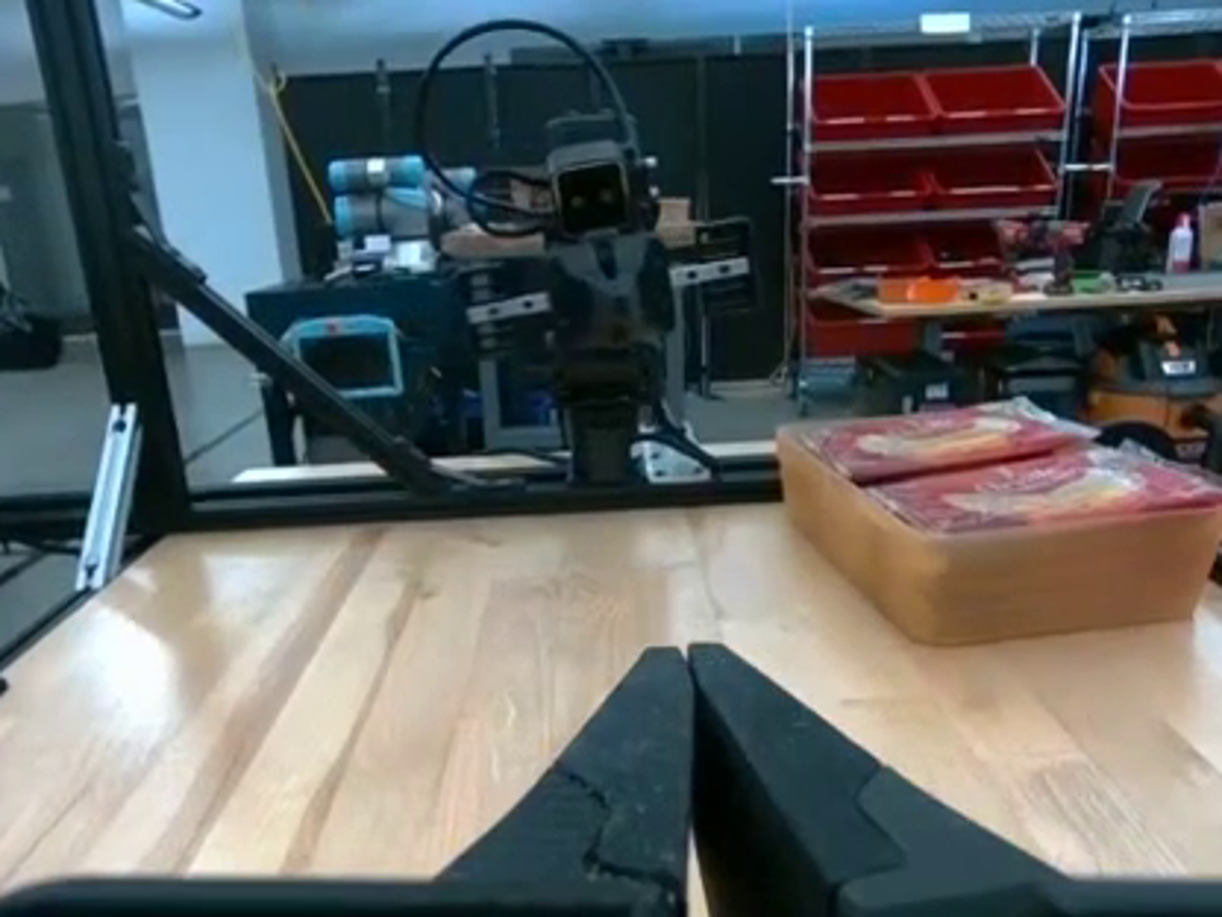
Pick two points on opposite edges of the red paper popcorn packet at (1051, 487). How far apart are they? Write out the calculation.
True size: about 17.9 cm
Endpoints: (883, 504), (1199, 473)
Size in the image = sqrt((1199 - 883)^2 + (504 - 473)^2) = 318 px
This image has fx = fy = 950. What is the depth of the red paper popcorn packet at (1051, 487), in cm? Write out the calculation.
Depth = focal length * true size / size in the image = 950 * 17.9 / 318 = 53.5 cm
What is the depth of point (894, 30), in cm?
381.3
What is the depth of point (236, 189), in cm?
490.2
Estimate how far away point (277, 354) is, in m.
0.71
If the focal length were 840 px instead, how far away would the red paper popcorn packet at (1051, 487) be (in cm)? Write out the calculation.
Depth = focal length * true size / size in the image = 840 * 17.9 / 318 = 47.3 cm
